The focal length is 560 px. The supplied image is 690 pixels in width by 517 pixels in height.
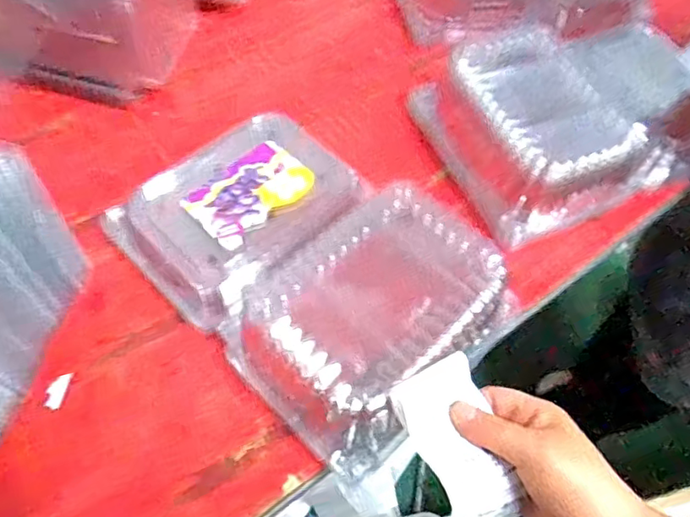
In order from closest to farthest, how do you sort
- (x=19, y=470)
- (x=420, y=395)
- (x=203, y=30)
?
(x=420, y=395)
(x=19, y=470)
(x=203, y=30)

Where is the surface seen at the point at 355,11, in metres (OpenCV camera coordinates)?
(0.013, -0.314, 0.713)

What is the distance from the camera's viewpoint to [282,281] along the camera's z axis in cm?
39.5

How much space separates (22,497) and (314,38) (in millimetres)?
552

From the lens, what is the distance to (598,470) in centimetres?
33.7

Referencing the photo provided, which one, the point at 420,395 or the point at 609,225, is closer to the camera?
the point at 420,395

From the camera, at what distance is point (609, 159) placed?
0.488 m

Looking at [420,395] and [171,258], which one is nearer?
[420,395]

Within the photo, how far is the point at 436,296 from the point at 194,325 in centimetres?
19.8

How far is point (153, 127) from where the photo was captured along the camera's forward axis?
574 millimetres

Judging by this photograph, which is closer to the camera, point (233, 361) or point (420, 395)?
point (420, 395)

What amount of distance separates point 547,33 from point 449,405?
395 mm

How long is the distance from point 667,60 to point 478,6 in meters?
0.210

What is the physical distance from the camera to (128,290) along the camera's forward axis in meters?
0.472

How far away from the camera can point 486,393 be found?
38.3cm

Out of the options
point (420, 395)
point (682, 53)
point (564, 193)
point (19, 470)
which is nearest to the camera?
point (420, 395)

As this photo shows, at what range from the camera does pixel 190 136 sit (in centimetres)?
57.9

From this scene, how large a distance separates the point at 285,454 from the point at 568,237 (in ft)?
1.070

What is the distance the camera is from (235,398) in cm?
44.0

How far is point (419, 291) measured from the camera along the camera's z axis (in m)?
0.403

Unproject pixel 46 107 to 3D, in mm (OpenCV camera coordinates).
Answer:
(-288, -146, 542)

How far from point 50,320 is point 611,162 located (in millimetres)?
489

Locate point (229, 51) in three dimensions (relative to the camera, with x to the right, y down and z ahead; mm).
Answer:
(-131, -234, 635)
